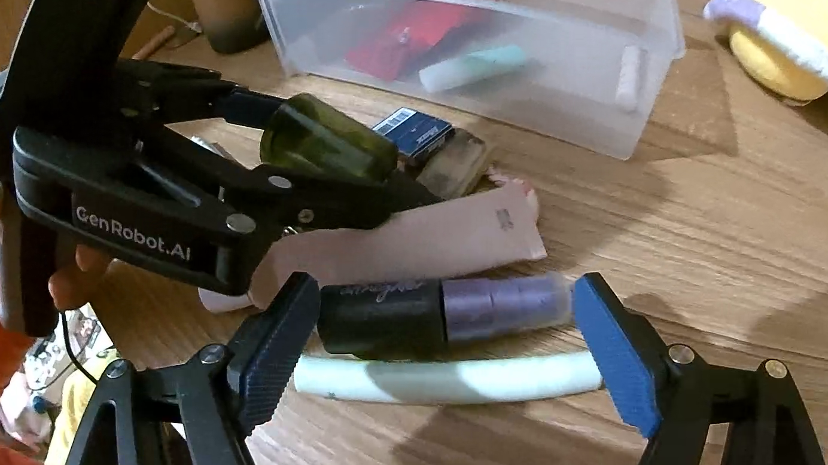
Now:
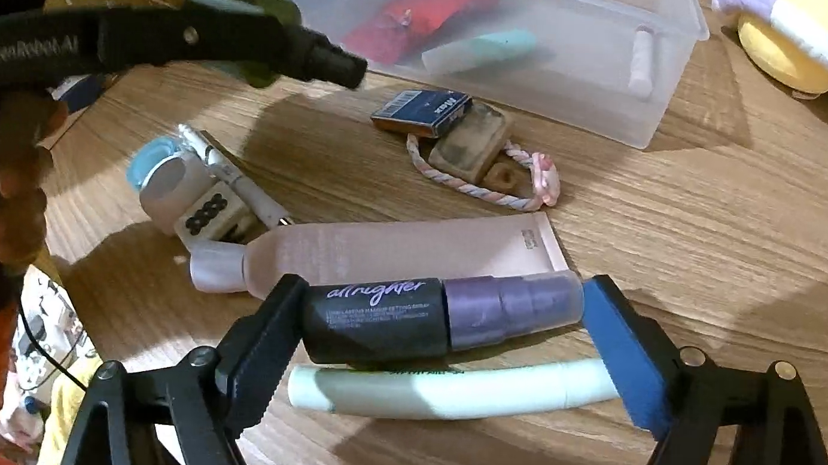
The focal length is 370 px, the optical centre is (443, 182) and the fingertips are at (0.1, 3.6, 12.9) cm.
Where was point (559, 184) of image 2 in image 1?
[539, 203]
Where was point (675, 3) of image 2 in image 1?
[662, 16]
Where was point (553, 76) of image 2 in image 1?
[542, 90]
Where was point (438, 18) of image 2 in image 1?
[435, 35]
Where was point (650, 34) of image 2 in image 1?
[636, 49]
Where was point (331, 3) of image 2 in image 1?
[334, 21]
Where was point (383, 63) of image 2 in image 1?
[383, 79]
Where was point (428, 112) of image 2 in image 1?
[411, 140]
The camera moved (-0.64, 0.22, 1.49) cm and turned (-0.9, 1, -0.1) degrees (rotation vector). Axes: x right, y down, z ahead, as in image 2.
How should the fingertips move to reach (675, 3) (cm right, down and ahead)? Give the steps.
In image 1: (662, 16)
Lens distortion: too large to triangulate
Depth by eye ≈ 16.8 cm
Right of the camera ≈ 13.7 cm
Down from the camera ≈ -10.6 cm
From the fingertips = (right, down, depth) - fingertips = (13.7, -10.6, 16.8) - (0.1, 3.6, 12.9) = (13.6, -14.2, 3.9) cm
Is that point where the fingertips would close? no
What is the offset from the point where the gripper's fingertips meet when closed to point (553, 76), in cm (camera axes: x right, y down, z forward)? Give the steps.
In image 1: (542, 90)
Lens distortion: too large to triangulate
Depth by eye ≈ 16.6 cm
Right of the camera ≈ 5.2 cm
Down from the camera ≈ -5.1 cm
From the fingertips = (right, down, depth) - fingertips = (5.2, -5.1, 16.6) - (0.1, 3.6, 12.9) = (5.1, -8.7, 3.7) cm
Is that point where the fingertips would close? no
